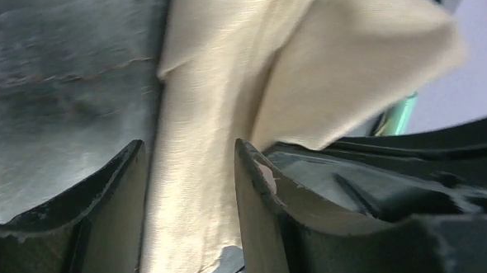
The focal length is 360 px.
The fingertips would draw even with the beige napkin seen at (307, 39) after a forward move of 56 millimetres.
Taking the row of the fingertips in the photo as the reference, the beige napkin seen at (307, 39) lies above it.
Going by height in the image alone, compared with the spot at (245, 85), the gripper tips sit lower.
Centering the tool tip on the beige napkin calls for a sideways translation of 59 millimetres right.
